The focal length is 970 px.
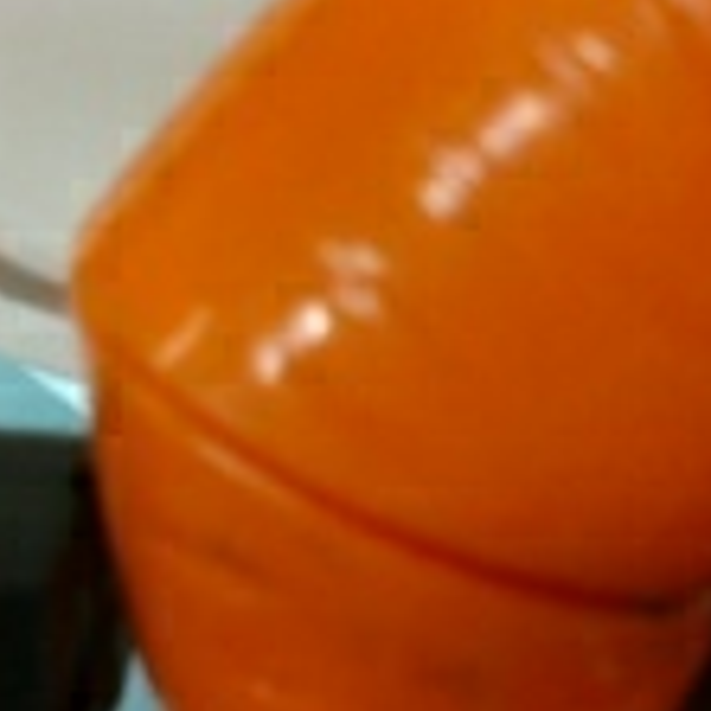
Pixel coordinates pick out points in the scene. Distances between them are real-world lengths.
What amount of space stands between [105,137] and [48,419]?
0.09 metres

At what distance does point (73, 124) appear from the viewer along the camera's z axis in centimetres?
16.0

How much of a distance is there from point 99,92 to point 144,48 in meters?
0.01

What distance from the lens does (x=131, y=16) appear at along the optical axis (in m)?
0.16

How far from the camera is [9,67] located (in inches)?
6.22

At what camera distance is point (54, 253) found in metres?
0.17

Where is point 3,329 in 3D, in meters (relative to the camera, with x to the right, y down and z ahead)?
(-0.057, -0.004, 0.161)

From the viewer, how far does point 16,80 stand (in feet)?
0.52

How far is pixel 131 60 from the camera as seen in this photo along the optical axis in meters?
0.16

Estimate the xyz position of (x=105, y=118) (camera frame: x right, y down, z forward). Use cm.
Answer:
(-4.0, -3.8, 16.0)

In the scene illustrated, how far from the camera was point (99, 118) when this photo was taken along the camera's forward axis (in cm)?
16.0

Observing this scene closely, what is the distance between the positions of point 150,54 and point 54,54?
15mm

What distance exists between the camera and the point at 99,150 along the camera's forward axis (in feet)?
0.53

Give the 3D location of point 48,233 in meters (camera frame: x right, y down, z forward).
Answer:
(-0.051, -0.020, 0.166)

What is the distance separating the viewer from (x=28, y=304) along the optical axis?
15.9 cm
